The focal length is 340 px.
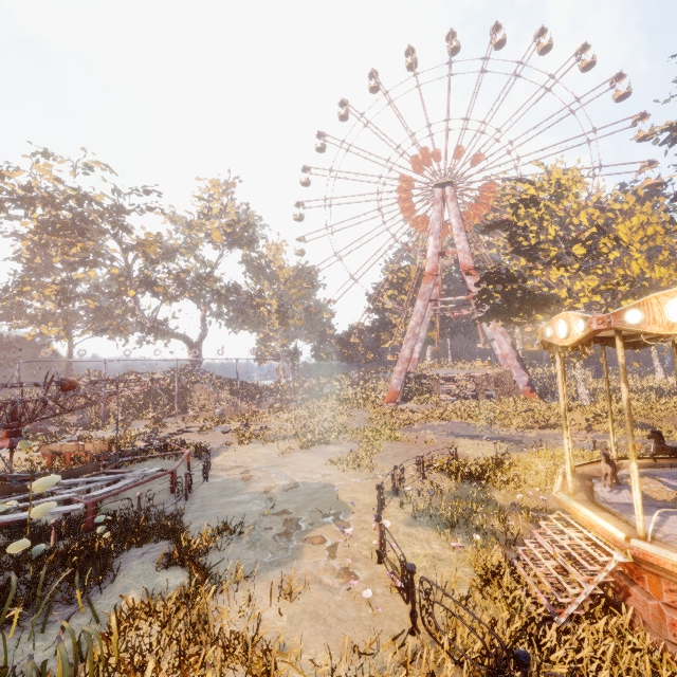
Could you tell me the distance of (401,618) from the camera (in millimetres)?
5785

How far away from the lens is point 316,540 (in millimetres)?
8586

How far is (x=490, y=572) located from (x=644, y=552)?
8.59 feet

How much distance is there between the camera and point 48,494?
12.5 metres

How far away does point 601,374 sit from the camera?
2143 inches

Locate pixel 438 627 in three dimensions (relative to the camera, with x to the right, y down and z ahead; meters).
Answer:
(1.47, 4.25, 4.97)

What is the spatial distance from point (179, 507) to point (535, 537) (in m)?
9.49

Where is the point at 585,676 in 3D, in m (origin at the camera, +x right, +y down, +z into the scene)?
(3.30, 4.51, 4.52)

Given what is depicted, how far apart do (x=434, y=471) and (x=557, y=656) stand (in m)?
8.52

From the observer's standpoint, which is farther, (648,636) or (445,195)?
(445,195)

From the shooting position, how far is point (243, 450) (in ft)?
60.5

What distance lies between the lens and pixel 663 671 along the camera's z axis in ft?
15.3

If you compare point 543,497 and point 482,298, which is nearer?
point 543,497

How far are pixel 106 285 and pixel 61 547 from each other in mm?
62191

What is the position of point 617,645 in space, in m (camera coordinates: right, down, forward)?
(4.49, 4.95, 5.46)

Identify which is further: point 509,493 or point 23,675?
point 509,493

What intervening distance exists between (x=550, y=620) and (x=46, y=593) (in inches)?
387

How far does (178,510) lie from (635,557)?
35.3 feet

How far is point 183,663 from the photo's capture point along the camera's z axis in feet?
15.3

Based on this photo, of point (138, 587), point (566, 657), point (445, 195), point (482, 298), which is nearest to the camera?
point (566, 657)

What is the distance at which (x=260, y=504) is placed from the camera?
11.1 meters

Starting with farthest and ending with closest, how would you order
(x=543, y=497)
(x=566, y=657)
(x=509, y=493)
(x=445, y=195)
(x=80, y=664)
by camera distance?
(x=445, y=195) > (x=509, y=493) > (x=543, y=497) > (x=80, y=664) > (x=566, y=657)

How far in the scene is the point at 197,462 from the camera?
16672 mm
